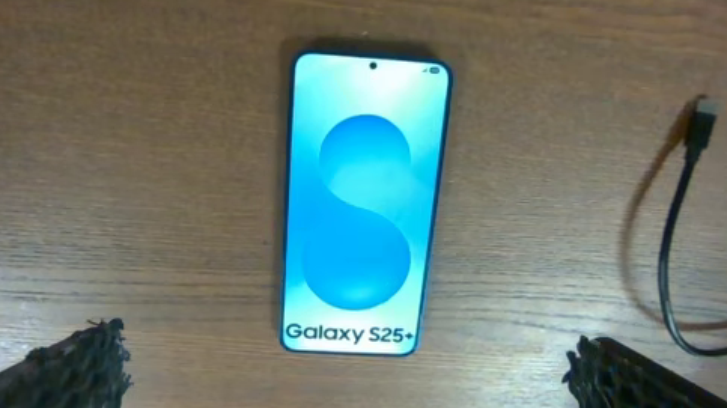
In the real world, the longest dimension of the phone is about 16 centimeters.
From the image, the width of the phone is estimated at 7 centimeters.
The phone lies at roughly 23 centimeters from the camera.
